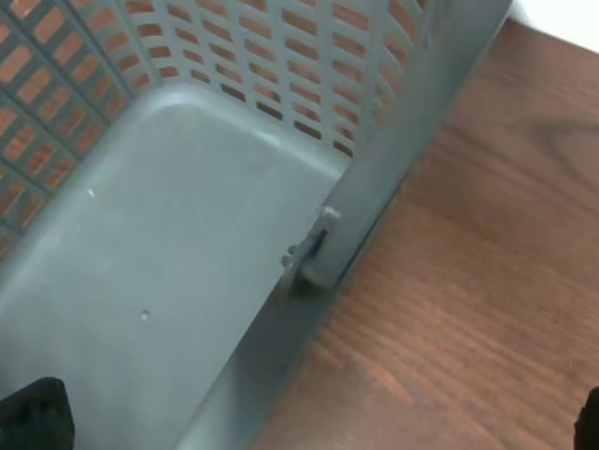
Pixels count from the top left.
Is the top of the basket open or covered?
The top of the basket is open.
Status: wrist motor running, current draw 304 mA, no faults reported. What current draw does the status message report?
The reported current draw is 304 mA.
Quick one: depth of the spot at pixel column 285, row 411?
412 millimeters or so.
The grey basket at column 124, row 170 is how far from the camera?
The depth is 467 millimeters.
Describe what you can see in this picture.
A grey-green plastic basket with slotted sides sits on a brown wooden surface, with dark gripper tips just visible at the lower edges.
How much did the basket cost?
The photo doesn't show what the basket cost, so I can't tell.
